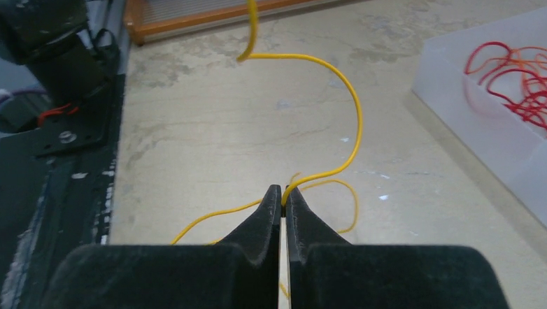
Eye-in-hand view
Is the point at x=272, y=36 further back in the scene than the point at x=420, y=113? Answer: Yes.
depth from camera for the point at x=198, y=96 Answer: 37 cm.
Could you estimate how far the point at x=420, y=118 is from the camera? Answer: 30 cm.
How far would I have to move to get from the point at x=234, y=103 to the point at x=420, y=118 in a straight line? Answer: 20 cm.
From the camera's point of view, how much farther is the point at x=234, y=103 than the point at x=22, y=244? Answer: 10 cm.
